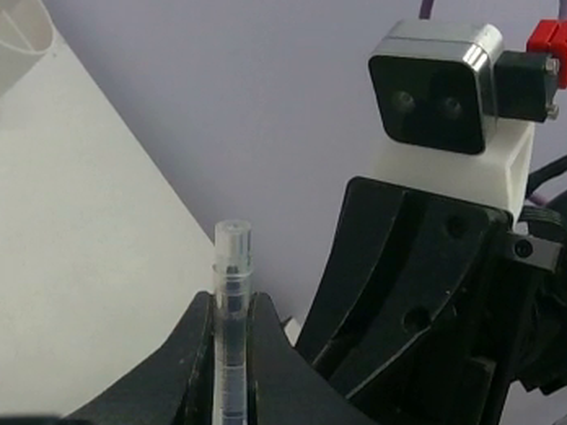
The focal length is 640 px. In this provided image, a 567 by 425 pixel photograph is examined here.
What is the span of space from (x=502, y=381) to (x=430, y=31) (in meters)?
0.123

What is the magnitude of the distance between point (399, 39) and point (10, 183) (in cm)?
41.5

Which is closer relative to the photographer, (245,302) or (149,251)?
(245,302)

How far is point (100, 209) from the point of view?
0.627m

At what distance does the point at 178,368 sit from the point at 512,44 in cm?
70.0

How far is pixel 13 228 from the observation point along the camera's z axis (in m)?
0.502

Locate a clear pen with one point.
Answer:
(232,269)

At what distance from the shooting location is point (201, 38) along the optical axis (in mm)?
799

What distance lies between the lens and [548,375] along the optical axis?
0.320 m

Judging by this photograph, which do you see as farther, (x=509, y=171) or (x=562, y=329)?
(x=562, y=329)

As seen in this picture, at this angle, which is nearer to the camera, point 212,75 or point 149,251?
point 149,251

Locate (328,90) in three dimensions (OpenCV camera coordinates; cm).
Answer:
(5.3, -14.7, 77.5)

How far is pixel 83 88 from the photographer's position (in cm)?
75.2

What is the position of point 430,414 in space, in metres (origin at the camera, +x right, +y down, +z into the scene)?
(0.049, 0.068, 0.212)

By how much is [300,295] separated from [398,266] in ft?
2.016

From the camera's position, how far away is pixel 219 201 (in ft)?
2.719

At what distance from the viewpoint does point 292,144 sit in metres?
0.796

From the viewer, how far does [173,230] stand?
72.6cm
